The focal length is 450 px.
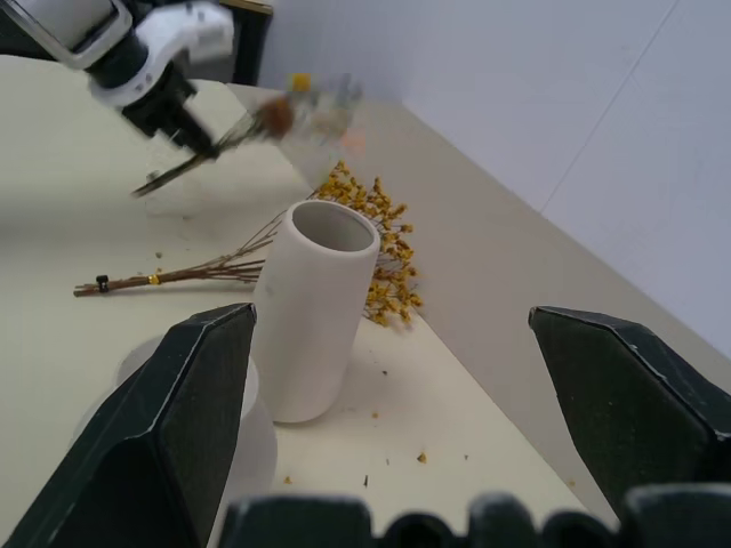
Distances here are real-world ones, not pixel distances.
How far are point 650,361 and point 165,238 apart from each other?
41.7cm

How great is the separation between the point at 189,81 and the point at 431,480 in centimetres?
36.0

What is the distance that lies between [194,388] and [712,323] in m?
0.667

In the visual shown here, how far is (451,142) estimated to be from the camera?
828 millimetres

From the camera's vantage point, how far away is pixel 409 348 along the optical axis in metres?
0.415

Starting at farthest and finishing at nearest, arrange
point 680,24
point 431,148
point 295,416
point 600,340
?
1. point 431,148
2. point 680,24
3. point 295,416
4. point 600,340

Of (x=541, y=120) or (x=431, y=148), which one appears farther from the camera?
(x=431, y=148)

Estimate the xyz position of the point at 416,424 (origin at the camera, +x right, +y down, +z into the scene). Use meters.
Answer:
(0.043, 0.118, 0.350)

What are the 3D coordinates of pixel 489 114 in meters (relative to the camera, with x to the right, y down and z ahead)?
(0.217, -0.267, 0.758)

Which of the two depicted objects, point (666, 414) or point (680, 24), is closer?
point (666, 414)

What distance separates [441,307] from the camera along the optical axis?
1.572 ft

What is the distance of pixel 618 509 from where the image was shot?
0.072 meters

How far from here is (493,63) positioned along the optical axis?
74.1cm

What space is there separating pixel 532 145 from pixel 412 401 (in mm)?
510

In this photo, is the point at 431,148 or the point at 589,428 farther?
the point at 431,148

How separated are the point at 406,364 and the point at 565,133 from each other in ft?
1.549

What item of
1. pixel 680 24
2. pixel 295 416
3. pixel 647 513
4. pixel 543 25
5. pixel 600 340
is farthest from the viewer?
pixel 543 25

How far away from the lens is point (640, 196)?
1.957ft

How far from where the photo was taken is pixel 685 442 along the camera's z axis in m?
0.061

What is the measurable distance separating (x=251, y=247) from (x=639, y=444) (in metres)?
0.407

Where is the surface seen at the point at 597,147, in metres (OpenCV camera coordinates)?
(0.335, -0.176, 0.631)

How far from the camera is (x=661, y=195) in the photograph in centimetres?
57.6

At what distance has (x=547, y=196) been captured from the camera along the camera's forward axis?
27.46 inches
